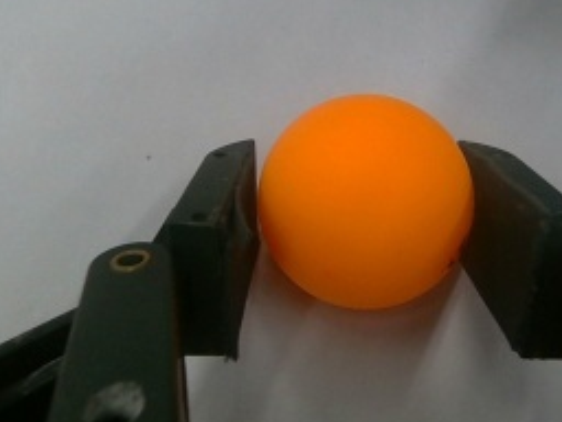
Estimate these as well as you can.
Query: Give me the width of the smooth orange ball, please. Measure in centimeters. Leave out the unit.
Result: 3.6
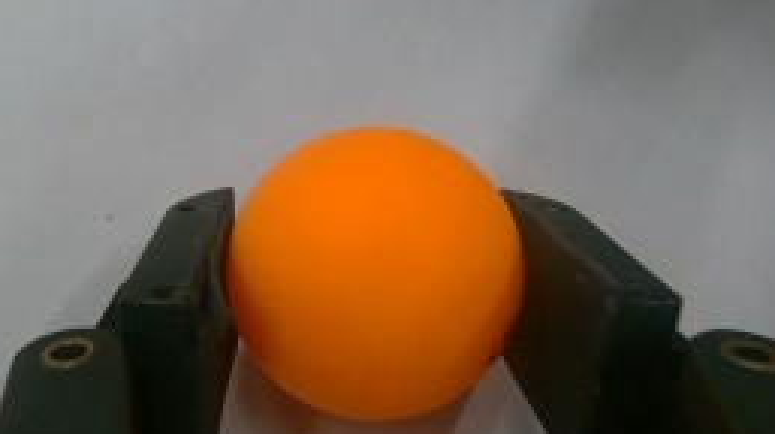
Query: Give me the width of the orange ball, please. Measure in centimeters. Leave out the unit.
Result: 3.2
